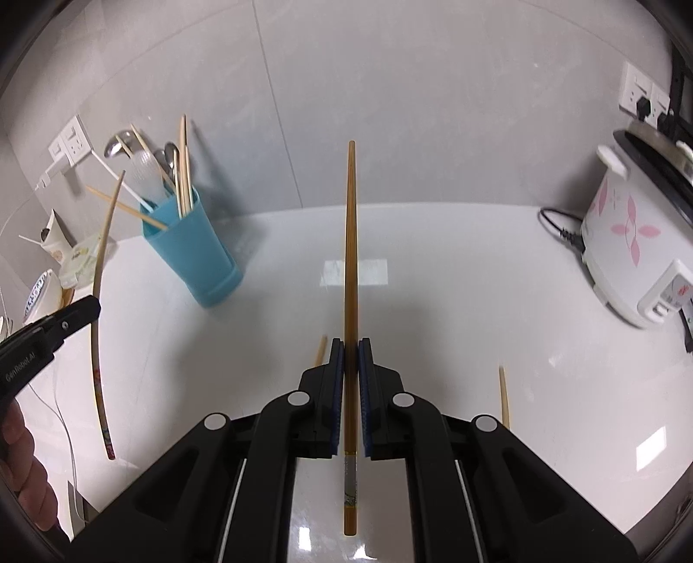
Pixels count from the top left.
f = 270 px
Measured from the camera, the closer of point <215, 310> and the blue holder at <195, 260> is the blue holder at <195, 260>.
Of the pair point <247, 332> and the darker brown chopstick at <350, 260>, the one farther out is point <247, 332>.
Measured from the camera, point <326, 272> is 340 millimetres away.
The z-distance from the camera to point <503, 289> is 296 millimetres.
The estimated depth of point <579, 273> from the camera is 294 millimetres.
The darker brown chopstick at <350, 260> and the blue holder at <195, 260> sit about 227 millimetres from each other.
